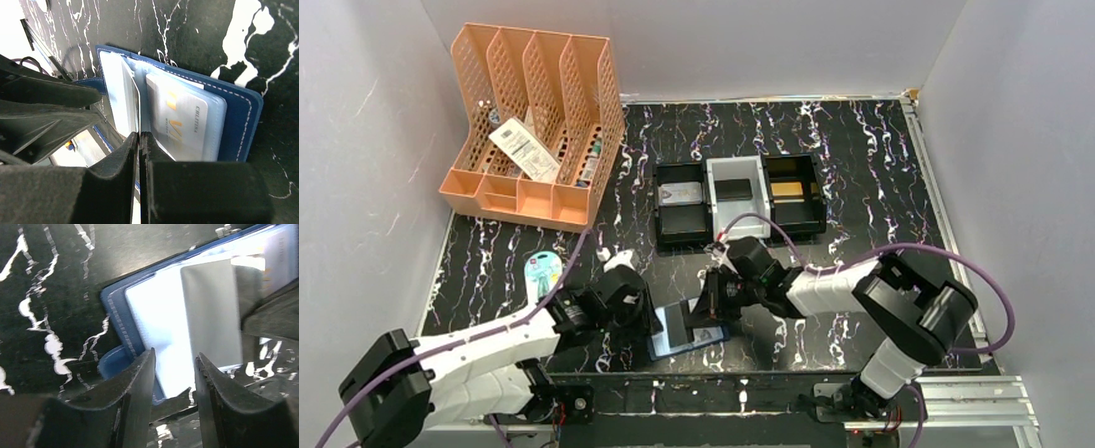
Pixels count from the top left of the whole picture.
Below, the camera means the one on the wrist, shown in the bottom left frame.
fingertip-to-thin greyish credit card at pixel column 210, row 311 distance (mm): 42
